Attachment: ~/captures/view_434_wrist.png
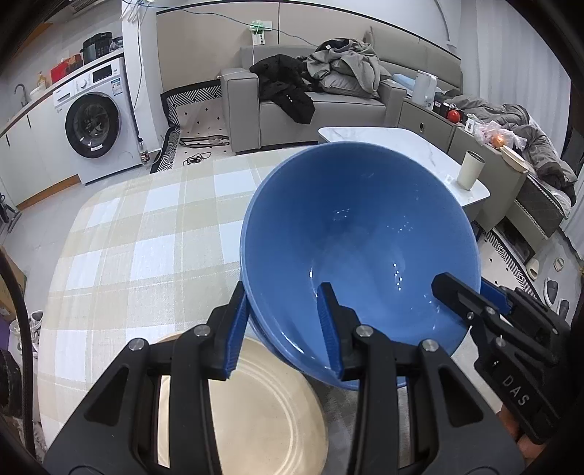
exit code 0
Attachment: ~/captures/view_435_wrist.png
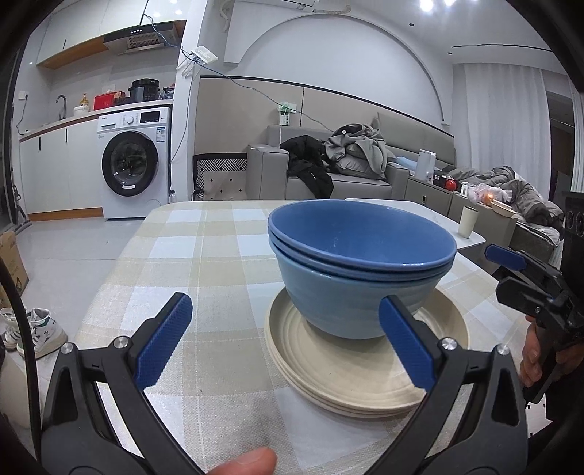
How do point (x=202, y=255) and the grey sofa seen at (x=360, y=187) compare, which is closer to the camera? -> Point (x=202, y=255)
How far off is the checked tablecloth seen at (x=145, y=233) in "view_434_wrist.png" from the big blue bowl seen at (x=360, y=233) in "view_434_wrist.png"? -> About 423 mm
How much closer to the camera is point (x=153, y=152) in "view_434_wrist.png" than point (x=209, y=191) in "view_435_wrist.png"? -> 769 mm
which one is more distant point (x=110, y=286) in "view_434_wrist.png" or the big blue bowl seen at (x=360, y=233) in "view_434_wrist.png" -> Point (x=110, y=286) in "view_434_wrist.png"
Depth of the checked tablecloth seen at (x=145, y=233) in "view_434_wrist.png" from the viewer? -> About 417 mm
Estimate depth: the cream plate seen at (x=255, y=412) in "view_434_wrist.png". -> About 205 mm
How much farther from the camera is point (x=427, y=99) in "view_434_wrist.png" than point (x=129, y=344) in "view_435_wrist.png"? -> 1167 mm
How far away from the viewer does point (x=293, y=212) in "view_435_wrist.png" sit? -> About 262 mm
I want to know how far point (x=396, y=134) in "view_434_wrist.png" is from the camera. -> About 1174 mm
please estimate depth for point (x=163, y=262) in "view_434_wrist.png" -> About 370 mm
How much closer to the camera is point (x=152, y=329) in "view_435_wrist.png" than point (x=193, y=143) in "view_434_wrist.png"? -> 1930 mm
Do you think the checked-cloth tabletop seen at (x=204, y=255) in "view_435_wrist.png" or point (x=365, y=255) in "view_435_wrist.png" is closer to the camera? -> Point (x=365, y=255) in "view_435_wrist.png"
